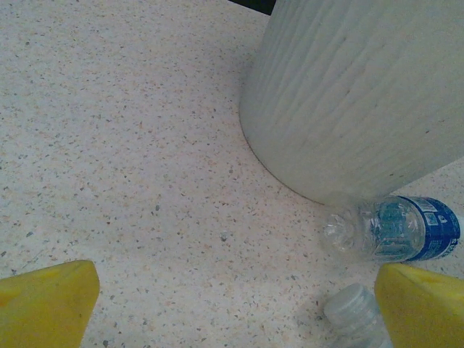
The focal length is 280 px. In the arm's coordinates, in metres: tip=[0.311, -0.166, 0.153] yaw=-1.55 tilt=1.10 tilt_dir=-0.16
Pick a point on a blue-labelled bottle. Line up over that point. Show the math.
Blue-labelled bottle: pixel (395, 228)
Spot straight below the gripper: (169, 323)
Error right in the image ≈ 0.181 m
Error up in the image ≈ 0.078 m
Image right, in the arm's axes = (cos(yaw), sin(yaw)) = (cos(-1.55), sin(-1.55)) = (0.021, -1.000)
Image up, in the arm's axes = (-sin(yaw), cos(yaw)) = (1.000, 0.021)
Move = error right × image right + error up × image up = 0.181 × (0.021, -1.000) + 0.078 × (1.000, 0.021) = (0.082, -0.179) m
New position = tip + move = (0.311, -0.166) + (0.082, -0.179) = (0.393, -0.345) m
Length of the move = √(0.082² + (-0.179)²) = 0.197 m
Lined up already (within 0.02 m)? 0.197 ≥ 0.02, so no
